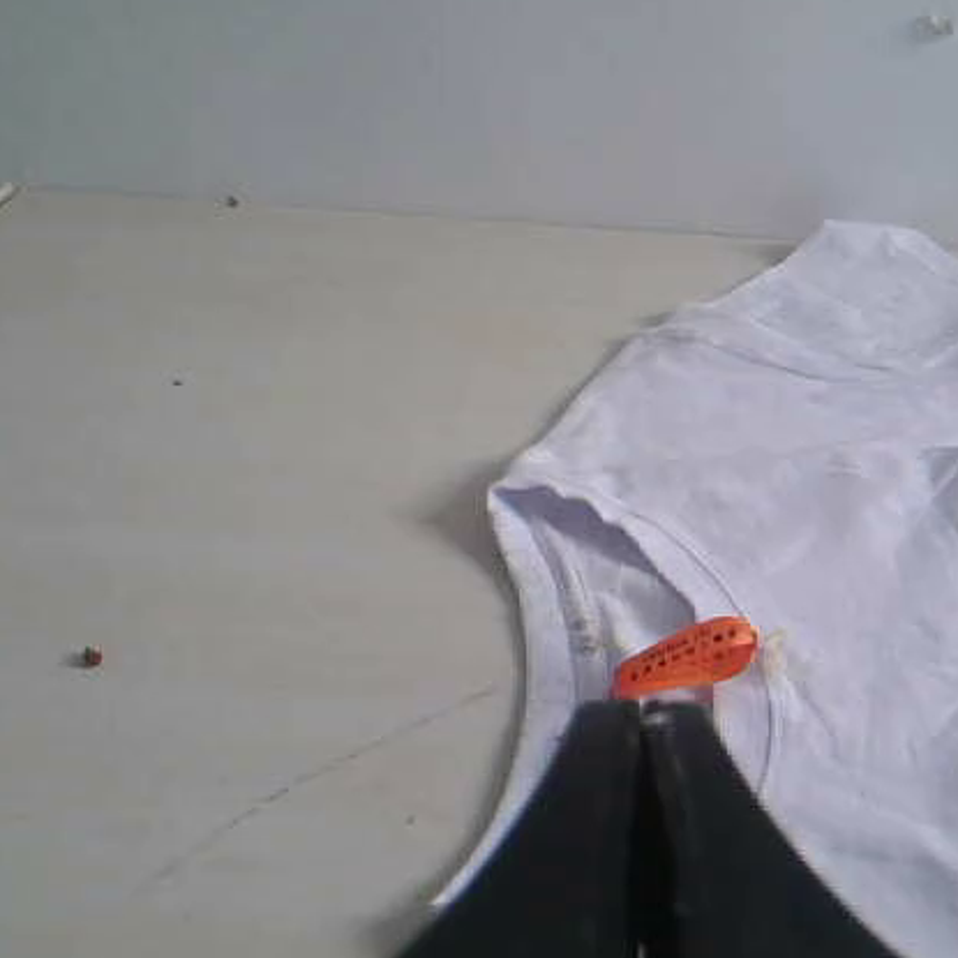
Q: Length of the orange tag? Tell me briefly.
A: I make the orange tag about 49 mm.
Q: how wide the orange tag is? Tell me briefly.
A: The orange tag: about 18 mm.
